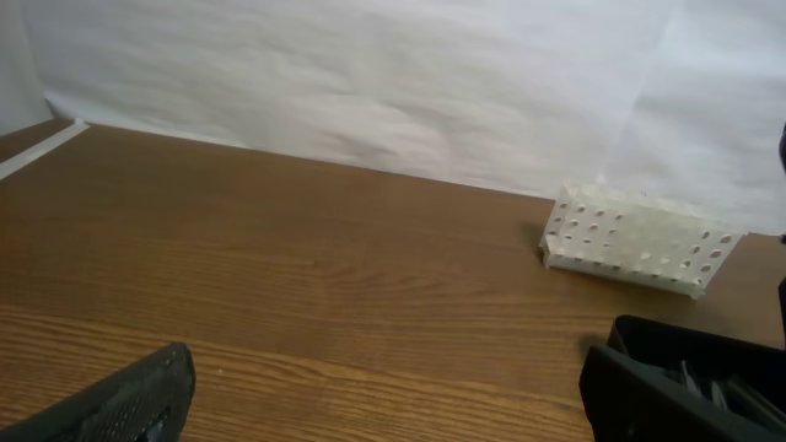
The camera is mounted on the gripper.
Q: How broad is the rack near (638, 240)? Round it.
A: roughly 10 centimetres
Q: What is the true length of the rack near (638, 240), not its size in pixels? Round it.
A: Best guess, 20 centimetres.
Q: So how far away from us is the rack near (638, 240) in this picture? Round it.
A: Around 45 centimetres.
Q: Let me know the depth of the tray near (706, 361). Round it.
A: The camera is 34 centimetres from the tray near (706, 361).
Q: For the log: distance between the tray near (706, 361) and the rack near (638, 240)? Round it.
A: Around 15 centimetres.
